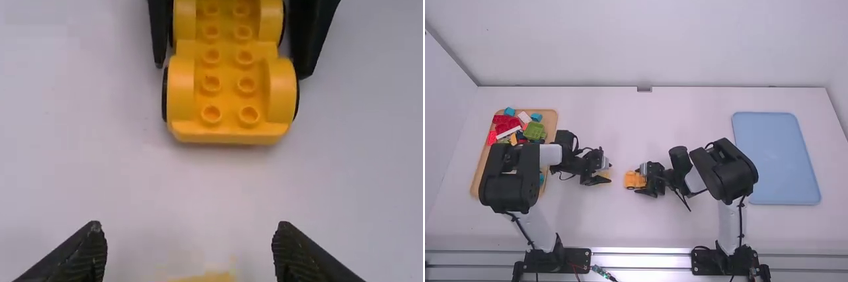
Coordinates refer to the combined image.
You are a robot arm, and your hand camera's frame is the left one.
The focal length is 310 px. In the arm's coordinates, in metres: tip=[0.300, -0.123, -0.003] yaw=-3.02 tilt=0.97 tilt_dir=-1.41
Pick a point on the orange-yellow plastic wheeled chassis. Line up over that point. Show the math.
Orange-yellow plastic wheeled chassis: at (226, 70)
Where the gripper would land: (193, 254)
Gap right in the image ≈ 0.018 m
Gap up in the image ≈ 0.075 m
Image right, in the arm's axes = (cos(yaw), sin(yaw)) = (cos(-3.02), sin(-3.02)) = (-0.993, -0.121)
Image up, in the arm's axes = (-sin(yaw), cos(yaw)) = (0.121, -0.993)
Move = gap right × image right + gap up × image up = 0.018 × (-0.993, -0.121) + 0.075 × (0.121, -0.993) = (-0.009, -0.077) m
New position = tip + move = (0.300, -0.123) + (-0.009, -0.077) = (0.291, -0.200) m
Length of the move = √((-0.009)² + (-0.077)²) = 0.078 m
Lined up already (within 0.02 m)? 0.078 ≥ 0.02, so no
